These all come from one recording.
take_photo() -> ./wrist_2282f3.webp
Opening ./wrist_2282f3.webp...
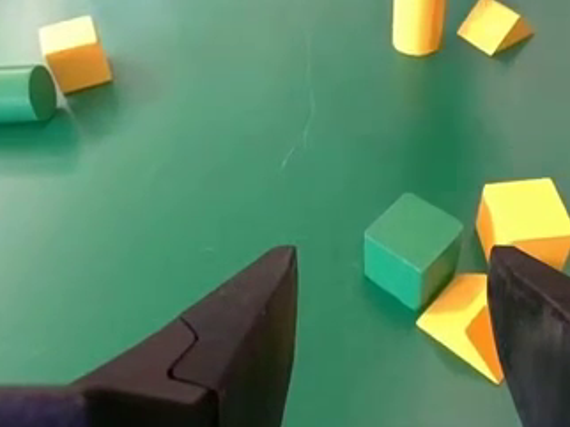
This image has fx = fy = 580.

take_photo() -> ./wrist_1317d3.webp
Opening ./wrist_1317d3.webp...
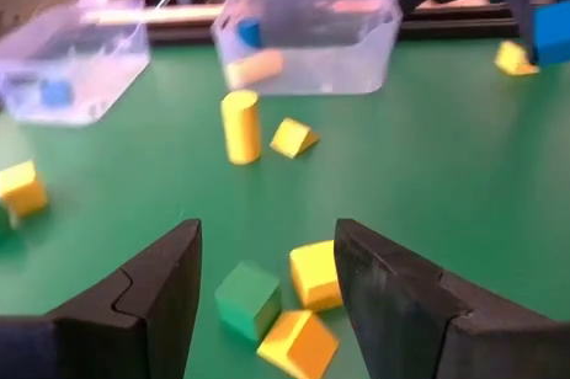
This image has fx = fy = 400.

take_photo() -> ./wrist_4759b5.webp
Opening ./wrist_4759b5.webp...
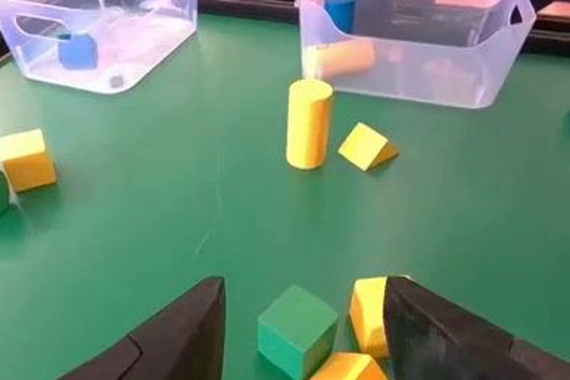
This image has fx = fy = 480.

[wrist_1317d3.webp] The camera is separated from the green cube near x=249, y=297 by 23.6cm.
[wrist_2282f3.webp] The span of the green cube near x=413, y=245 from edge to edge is 3.9cm.
